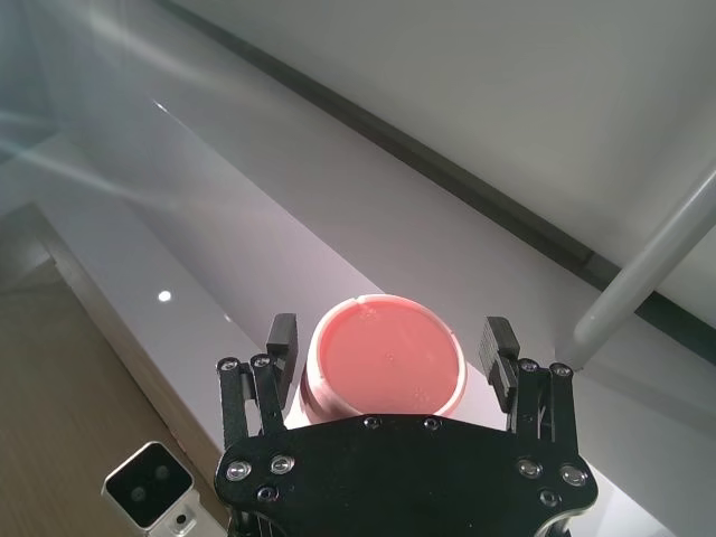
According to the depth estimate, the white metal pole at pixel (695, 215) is 51.2 cm from the camera.
